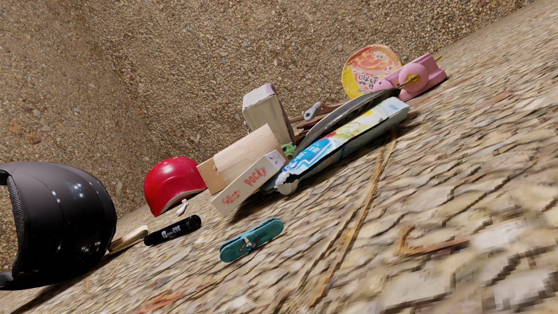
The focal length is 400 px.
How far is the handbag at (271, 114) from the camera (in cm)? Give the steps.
Opposite edges: (254, 89), (280, 145)
Physical span: about 14.2 cm
Span in pixels = sqrt((280 - 254)^2 + (145 - 89)^2) = 62 px
Depth = focal length * physical span / span in pixels = 400 * 14.2 / 62 = 91.6 cm
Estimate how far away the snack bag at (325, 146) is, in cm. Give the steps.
Opposite edges: (263, 193), (403, 102)
Physical span: about 20.4 cm
Span in pixels = sqrt((403 - 263)^2 + (193 - 102)^2) = 167 px
Depth = focal length * physical span / span in pixels = 400 * 20.4 / 167 = 48.9 cm
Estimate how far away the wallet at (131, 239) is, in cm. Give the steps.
Opposite edges: (108, 250), (148, 230)
Physical span: about 9.2 cm
Span in pixels = sqrt((148 - 108)^2 + (250 - 230)^2) = 45 px
Depth = focal length * physical span / span in pixels = 400 * 9.2 / 45 = 81.8 cm
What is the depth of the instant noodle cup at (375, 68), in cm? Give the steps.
Opposite edges: (343, 89), (392, 50)
Physical span: about 14.9 cm
Span in pixels = sqrt((392 - 343)^2 + (89 - 50)^2) = 63 px
Depth = focal length * physical span / span in pixels = 400 * 14.9 / 63 = 94.6 cm
